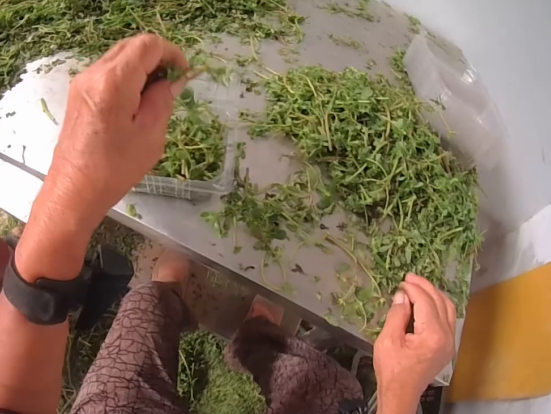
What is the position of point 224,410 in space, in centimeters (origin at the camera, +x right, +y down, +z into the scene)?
(-12.0, 56.3, 85.0)

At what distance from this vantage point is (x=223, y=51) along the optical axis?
18.36 inches

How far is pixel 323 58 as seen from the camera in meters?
0.511

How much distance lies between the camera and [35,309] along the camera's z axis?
162 millimetres

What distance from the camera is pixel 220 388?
0.885 m

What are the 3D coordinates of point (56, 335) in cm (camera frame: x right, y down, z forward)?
(-15.1, 8.8, 19.6)

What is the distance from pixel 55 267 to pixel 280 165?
0.883 ft

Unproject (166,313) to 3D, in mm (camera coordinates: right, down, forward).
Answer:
(-144, 143, 436)

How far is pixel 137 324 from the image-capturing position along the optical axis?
406 mm

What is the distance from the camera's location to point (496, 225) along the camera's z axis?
104.0 cm

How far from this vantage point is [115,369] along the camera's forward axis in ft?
1.219

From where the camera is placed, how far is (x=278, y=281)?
316 mm

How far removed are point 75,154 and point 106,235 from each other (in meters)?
0.804

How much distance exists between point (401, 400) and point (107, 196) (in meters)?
0.296

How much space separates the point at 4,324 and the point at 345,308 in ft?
0.950

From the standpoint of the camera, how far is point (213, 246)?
0.314 meters
